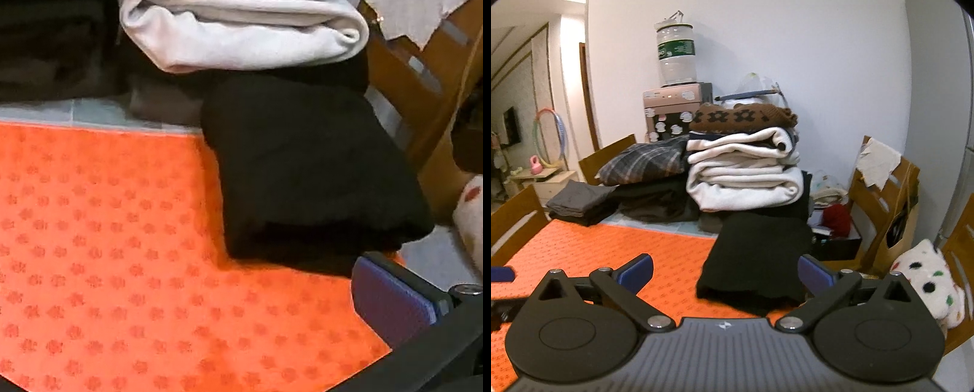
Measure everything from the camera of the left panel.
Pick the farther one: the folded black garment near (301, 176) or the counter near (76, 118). The counter.
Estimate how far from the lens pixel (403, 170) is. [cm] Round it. 48cm.
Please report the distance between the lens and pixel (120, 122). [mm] 553mm.
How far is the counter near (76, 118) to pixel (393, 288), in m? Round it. 0.48m.
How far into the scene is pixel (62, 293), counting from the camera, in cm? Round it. 38cm.
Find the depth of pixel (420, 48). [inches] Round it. 44in.
